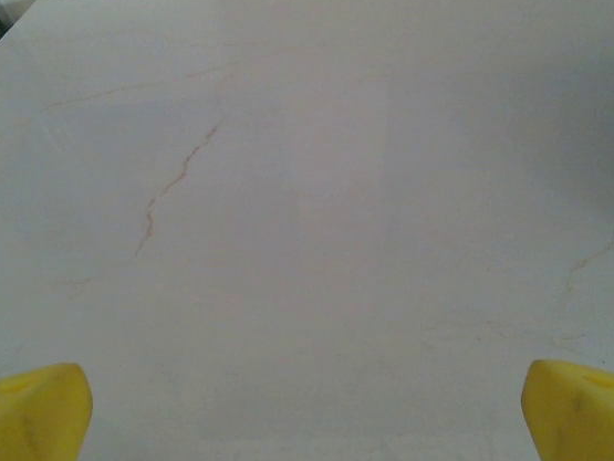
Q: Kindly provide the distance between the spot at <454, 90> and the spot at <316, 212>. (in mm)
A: They're about 121 mm apart.
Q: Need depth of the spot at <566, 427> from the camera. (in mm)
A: That's 81 mm.
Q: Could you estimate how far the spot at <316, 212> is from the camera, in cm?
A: I'd say 20.2 cm.
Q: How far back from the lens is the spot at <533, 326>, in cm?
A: Maybe 15.7 cm.
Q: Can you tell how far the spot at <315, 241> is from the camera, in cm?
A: Approximately 19.2 cm.
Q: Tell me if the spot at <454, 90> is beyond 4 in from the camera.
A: yes
